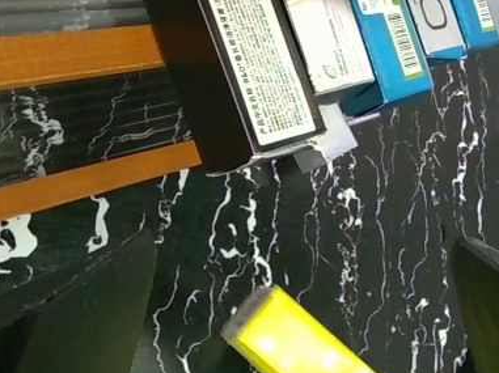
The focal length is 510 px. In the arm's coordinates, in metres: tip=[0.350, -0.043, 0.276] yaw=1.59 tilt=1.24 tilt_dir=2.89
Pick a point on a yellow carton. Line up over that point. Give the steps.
Yellow carton: at (291, 348)
Spot straight below the gripper: (75, 293)
Gap right in the image ≈ 0.093 m
Gap up in the image ≈ -0.034 m
Image right, in the arm's axes = (cos(yaw), sin(yaw)) = (cos(1.59), sin(1.59)) = (-0.019, 1.000)
Image up, in the arm's axes = (-sin(yaw), cos(yaw)) = (-1.000, -0.019)
Move = gap right × image right + gap up × image up = 0.093 × (-0.019, 1.000) + (-0.034) × (-1.000, -0.019) = (0.032, 0.094) m
Goal = tip + move = (0.350, -0.043) + (0.032, 0.094) = (0.382, 0.051) m
Distance to move = √(0.032² + 0.094²) = 0.099 m
Lined up before the move (within 0.02 m)? 0.099 ≥ 0.02, so no
